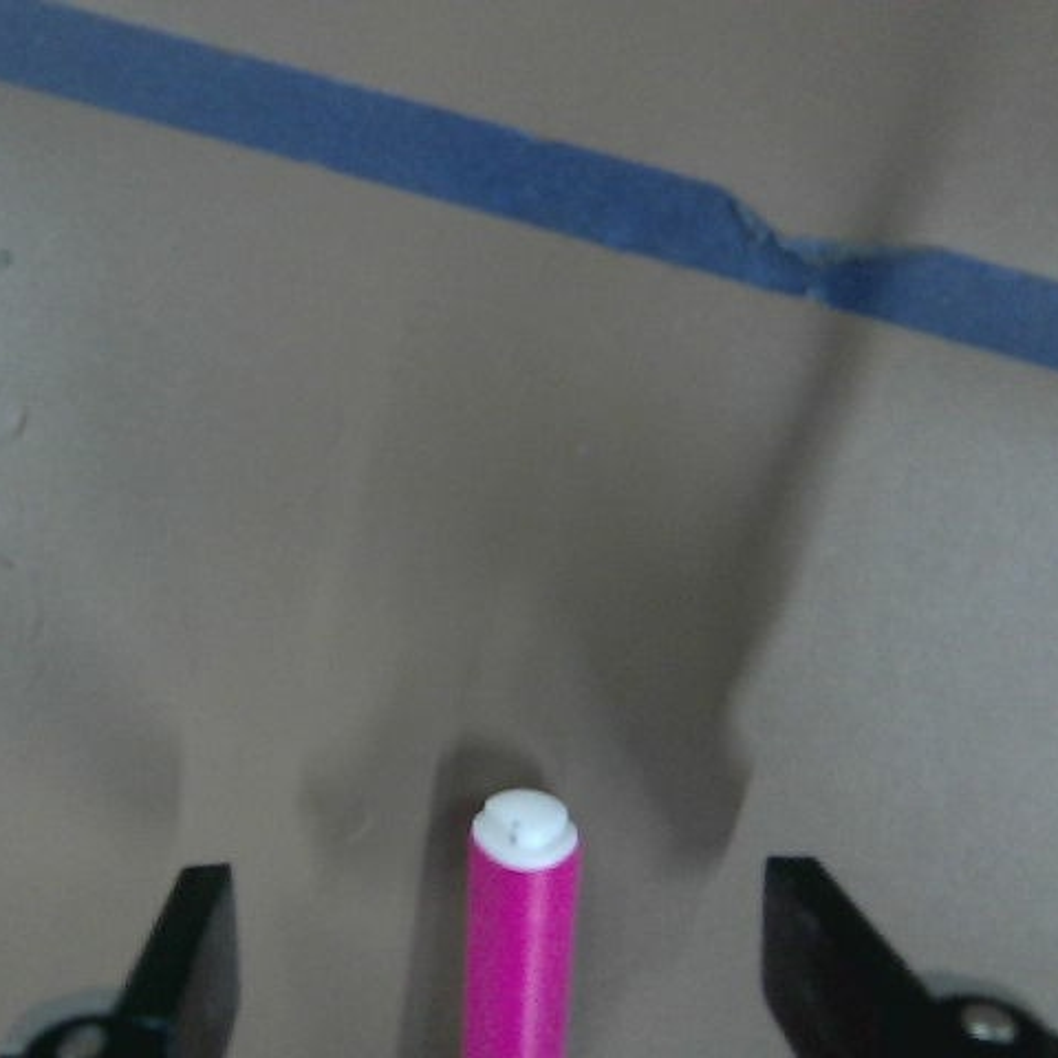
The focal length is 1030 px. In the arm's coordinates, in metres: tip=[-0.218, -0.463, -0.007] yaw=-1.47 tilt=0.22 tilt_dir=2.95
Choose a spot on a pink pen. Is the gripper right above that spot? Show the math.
Pink pen: at (525, 847)
Spot straight below the gripper: (494, 898)
Gap right in the picture ≈ 0.004 m
Gap up in the picture ≈ 0.017 m
Picture right, in the arm's axes = (cos(yaw), sin(yaw)) = (cos(-1.47), sin(-1.47)) = (0.101, -0.995)
Picture up, in the arm's axes = (-sin(yaw), cos(yaw)) = (0.995, 0.101)
Move = gap right * picture right + gap up * picture up = 0.004 * (0.101, -0.995) + 0.017 * (0.995, 0.101) = (0.017, -0.002) m
New position = tip + move = (-0.218, -0.463) + (0.017, -0.002) = (-0.201, -0.465) m
Length of the move = sqrt(0.017^2 + (-0.002)^2) = 0.017 m
Lined up (within 0.02 m)? 0.017 < 0.02, so yes
